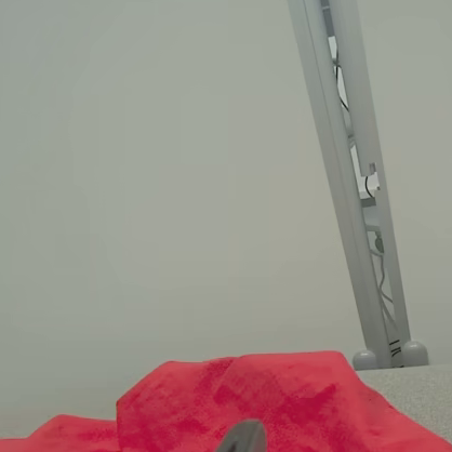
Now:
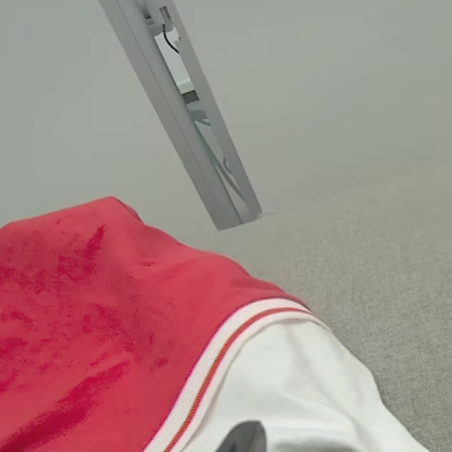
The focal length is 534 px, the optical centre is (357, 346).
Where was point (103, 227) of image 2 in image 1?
[335, 385]
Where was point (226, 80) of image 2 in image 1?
[403, 224]
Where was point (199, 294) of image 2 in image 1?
out of view
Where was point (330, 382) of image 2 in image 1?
out of view
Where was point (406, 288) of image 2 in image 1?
out of view
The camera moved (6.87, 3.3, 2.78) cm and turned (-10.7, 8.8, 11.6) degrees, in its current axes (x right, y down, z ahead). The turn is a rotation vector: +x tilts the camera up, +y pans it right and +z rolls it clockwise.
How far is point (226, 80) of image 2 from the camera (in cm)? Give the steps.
Same point in image 1: (403, 224)
Lens distortion: small
Without the rotation = (403, 224) rotated by (10.7, -8.8, -11.6) degrees = (284, 114)
Shift in x = 284 - 226 = 58 px
Pixels from centre = 284 - 357 = -73 px
Depth = (focal length · move right - pixels from centre · move ahead) / shift = (534 · 6.87 - (-73) · 2.78) / 58 = (3668.58 - (-202.94)) / 58 = 3871.52 / 58 = 66.8 cm
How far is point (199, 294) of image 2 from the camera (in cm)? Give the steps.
Same point in image 1: out of view, so can't triangulate
Depth ≈ 23.6 cm
